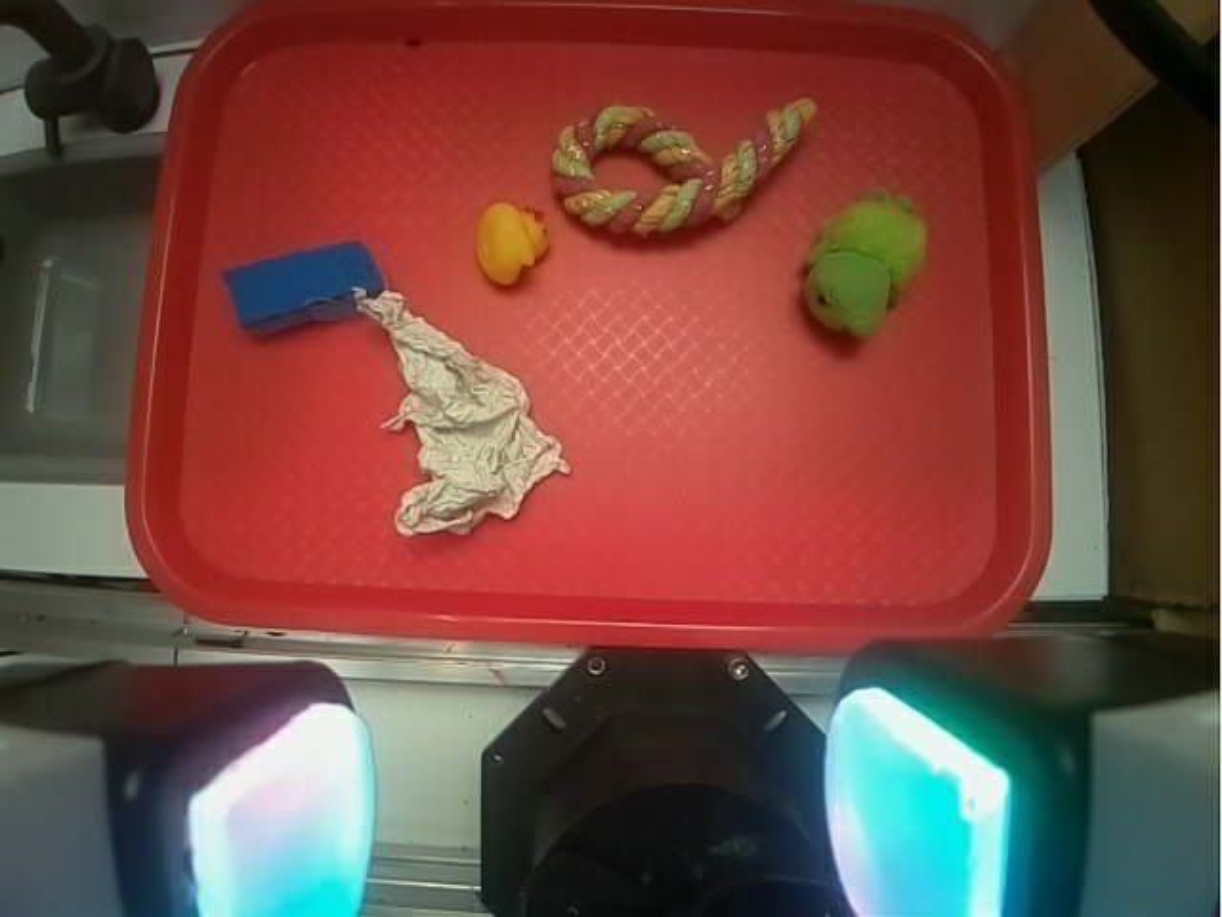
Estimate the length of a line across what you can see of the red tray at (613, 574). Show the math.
Physical size ≈ 41.3 cm
Opposite edges: (144, 325), (1043, 325)
Apparent size = 1043 - 144 = 899 px
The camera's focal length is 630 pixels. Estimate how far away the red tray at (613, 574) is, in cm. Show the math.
Depth = focal length · physical size / apparent size = 630 · 41.3 / 899 = 28.9 cm
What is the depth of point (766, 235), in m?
0.292
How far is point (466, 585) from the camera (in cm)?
28.2
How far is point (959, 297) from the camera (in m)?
0.288
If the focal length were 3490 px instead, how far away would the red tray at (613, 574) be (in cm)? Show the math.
Depth = focal length · physical size / apparent size = 3490 · 41.3 / 899 = 160.3 cm
